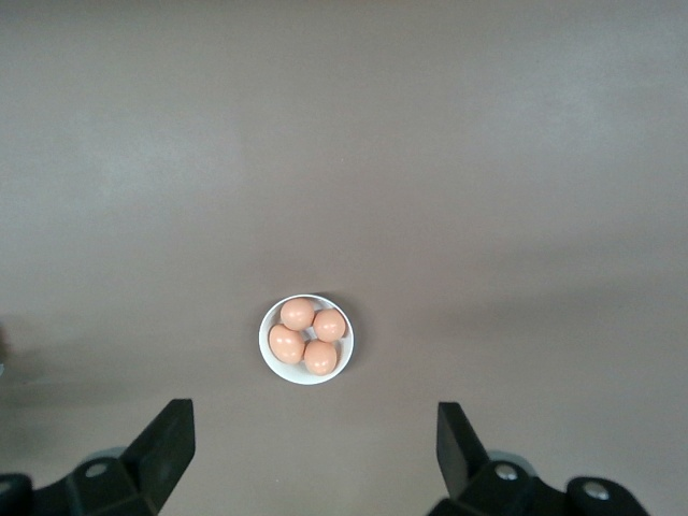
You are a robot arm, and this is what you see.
- Tell me the sideways offset of the white bowl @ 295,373 relative to the end effector.
- Left: 0.052 m.
- State the lateral offset of the egg @ 287,344 with respect to the gripper tips.
- Left: 0.060 m.
- What forward distance along the gripper's axis separates the fingertips from the egg @ 287,344?
- Approx. 0.350 m.
- Along the tool's pointing axis, how far past the tip is the white bowl?
- Approx. 0.360 m.
